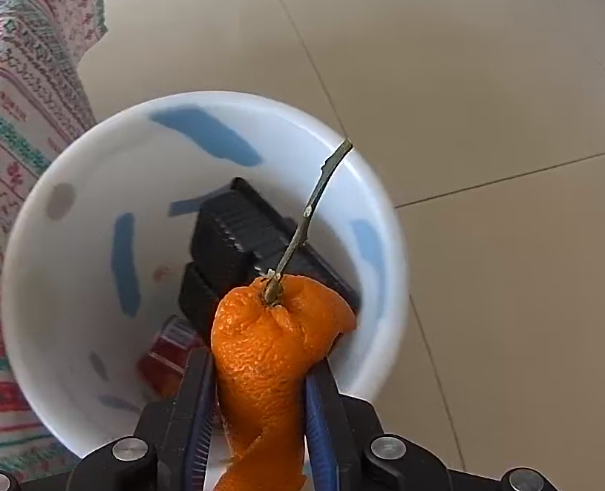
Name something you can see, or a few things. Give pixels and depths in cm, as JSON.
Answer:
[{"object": "red wrapper", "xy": [170, 354], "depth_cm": 30.9}, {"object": "black plastic tray", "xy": [247, 236], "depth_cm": 25.7}, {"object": "white bin", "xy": [385, 259], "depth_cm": 19.4}, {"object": "orange peel", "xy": [266, 377], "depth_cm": 10.7}]

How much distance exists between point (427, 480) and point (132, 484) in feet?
0.17

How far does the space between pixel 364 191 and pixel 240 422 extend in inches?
4.96

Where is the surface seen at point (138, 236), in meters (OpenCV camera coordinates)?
(-0.111, -0.006, 0.298)

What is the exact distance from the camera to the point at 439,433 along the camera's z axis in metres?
0.47

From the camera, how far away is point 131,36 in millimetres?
642

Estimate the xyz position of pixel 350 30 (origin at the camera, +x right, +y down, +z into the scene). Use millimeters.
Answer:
(83, -340, 670)

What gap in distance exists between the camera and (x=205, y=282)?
0.29m

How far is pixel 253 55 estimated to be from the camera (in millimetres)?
636

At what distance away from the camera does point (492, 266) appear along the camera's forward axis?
0.54 m

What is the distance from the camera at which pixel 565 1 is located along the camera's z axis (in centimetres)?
77.9

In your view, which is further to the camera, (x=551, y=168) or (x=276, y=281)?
(x=551, y=168)

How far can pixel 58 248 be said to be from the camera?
0.22 m

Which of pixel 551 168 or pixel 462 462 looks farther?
pixel 551 168

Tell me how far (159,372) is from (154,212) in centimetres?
11.6

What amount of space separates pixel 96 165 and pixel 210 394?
16.5cm

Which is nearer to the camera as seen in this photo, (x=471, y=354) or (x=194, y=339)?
(x=194, y=339)

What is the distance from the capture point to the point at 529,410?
48.0 centimetres
